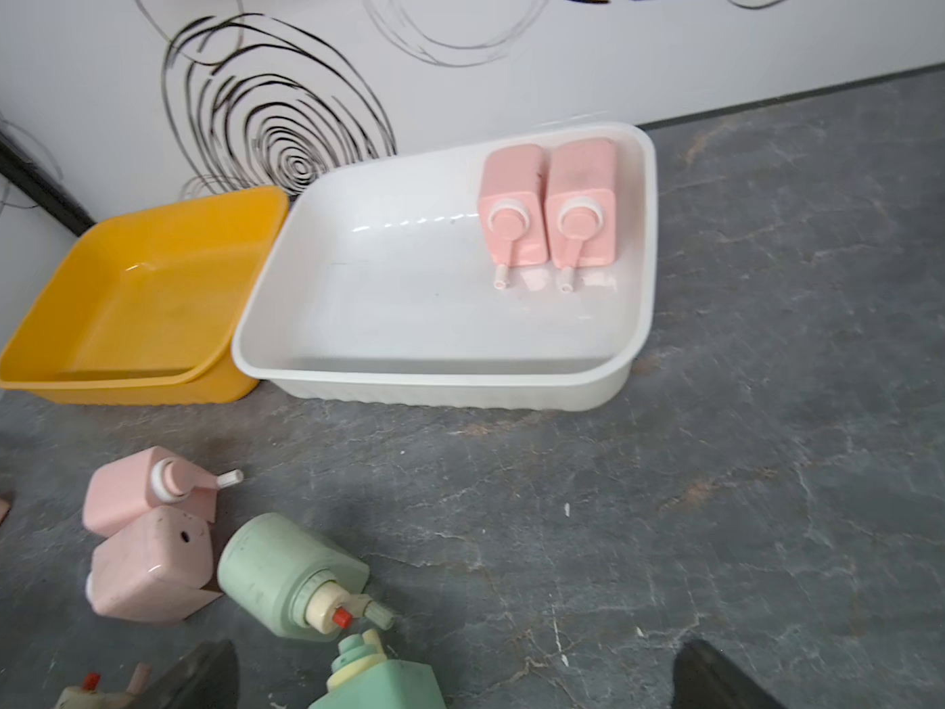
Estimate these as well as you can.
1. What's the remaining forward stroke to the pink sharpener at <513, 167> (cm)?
approx. 36.6 cm
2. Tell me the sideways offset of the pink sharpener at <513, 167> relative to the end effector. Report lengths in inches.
right: 1.9 in
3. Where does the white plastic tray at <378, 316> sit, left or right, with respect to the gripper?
left
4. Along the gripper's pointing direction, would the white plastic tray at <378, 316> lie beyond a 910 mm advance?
no
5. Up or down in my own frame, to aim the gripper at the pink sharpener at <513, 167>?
up
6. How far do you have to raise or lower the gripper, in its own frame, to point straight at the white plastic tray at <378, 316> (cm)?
down: 4.6 cm
